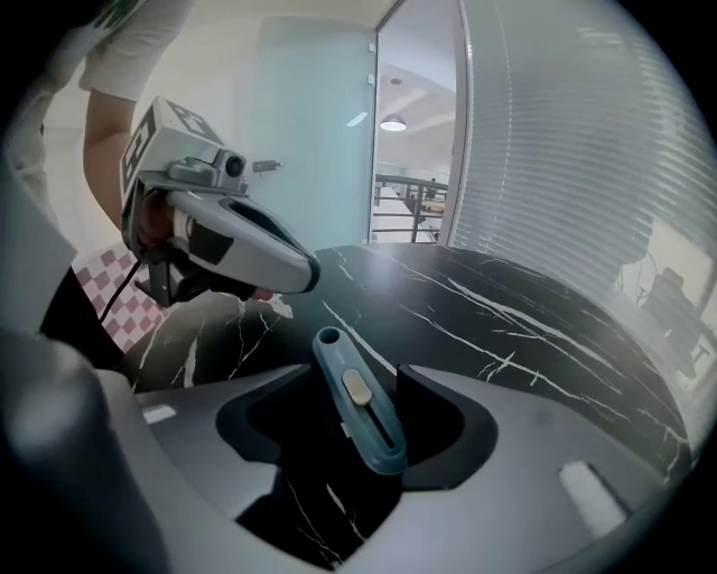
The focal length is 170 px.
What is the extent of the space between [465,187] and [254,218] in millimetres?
614

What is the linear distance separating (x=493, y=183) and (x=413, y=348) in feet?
1.790

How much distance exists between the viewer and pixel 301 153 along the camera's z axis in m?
1.035

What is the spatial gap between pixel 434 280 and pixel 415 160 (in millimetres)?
1958

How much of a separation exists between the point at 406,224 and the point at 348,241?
2.591ft

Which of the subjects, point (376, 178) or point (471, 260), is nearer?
point (471, 260)

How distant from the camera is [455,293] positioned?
211 millimetres

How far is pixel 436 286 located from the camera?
22.6 centimetres

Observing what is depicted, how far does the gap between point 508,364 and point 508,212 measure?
1.523ft

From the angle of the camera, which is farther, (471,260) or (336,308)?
(471,260)

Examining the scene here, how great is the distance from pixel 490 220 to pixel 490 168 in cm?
15.8

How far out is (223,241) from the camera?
0.225 ft

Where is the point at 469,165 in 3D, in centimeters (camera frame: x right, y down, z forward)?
(35.6, -38.5, 42.0)

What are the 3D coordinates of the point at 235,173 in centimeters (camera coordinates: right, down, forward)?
(-10.9, -9.8, 11.3)

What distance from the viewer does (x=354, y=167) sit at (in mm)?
1178

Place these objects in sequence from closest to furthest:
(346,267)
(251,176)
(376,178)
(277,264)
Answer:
(277,264) → (346,267) → (251,176) → (376,178)

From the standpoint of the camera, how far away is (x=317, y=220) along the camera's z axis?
4.413ft

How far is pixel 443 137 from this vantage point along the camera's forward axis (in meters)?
1.521

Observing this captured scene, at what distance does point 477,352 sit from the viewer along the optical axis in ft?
0.423

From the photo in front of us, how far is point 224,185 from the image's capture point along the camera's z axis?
0.357 feet

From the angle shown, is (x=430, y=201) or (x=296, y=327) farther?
(x=430, y=201)

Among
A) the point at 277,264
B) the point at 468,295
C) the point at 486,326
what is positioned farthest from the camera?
the point at 468,295

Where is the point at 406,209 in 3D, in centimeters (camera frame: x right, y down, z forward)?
(51.9, -84.2, 175.3)
